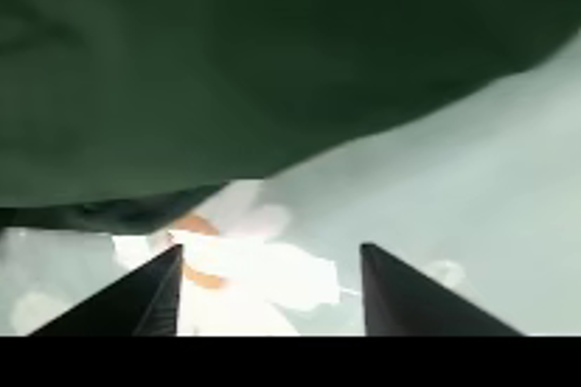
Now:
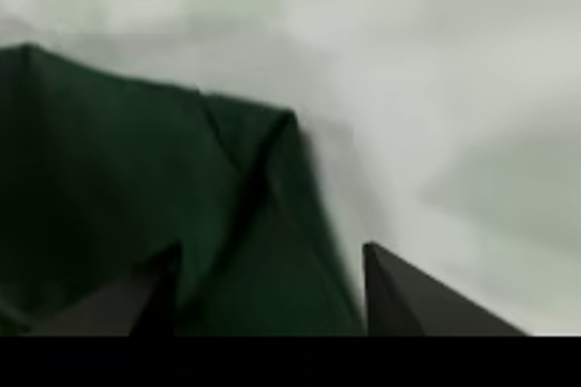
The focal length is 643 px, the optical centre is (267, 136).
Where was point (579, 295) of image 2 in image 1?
out of view
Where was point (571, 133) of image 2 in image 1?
out of view
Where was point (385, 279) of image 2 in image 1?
on the gripper
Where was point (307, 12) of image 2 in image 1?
out of view
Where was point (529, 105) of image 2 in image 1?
out of view
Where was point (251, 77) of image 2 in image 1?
out of view
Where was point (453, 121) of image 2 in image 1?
out of view
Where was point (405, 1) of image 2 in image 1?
out of view
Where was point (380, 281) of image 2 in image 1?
on the gripper
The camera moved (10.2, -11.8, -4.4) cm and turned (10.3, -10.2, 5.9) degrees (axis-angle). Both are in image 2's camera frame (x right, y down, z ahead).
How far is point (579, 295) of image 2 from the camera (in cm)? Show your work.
Same point in image 1: out of view, so can't triangulate
Depth by eye: about 13.6 cm
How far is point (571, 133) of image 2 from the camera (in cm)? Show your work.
Same point in image 1: out of view, so can't triangulate
Depth by eye: about 13.0 cm
